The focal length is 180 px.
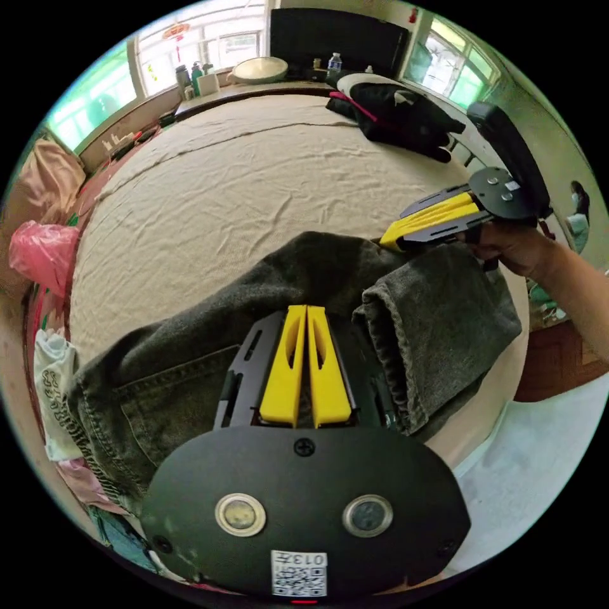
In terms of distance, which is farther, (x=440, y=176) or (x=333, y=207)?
(x=440, y=176)

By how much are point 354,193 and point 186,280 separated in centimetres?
37.5

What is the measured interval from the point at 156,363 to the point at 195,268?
164mm

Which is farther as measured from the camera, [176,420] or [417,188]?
[417,188]

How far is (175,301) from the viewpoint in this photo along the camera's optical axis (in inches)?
9.54

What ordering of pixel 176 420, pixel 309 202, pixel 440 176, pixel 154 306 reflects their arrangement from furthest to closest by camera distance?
pixel 440 176, pixel 309 202, pixel 154 306, pixel 176 420

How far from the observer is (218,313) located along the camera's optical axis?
0.179m

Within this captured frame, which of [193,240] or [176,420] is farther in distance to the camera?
[193,240]

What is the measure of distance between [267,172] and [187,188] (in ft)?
0.639

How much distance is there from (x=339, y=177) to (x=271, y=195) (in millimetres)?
169

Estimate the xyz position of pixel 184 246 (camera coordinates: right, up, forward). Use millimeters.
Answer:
(-224, 113, 268)

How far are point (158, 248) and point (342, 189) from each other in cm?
39.9

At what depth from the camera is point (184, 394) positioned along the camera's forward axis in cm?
17.4

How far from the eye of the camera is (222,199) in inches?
11.90

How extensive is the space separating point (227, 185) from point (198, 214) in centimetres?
9.6

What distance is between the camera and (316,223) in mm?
303

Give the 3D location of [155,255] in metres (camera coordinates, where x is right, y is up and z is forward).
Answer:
(-0.291, 0.102, 0.258)

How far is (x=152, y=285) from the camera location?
0.799 ft

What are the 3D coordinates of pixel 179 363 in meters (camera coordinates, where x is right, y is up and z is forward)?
(-0.151, -0.064, 0.172)

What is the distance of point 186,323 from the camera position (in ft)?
0.560

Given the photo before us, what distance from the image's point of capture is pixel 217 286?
25.5 cm

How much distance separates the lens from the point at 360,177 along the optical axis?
358 mm

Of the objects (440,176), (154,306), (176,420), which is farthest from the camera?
(440,176)
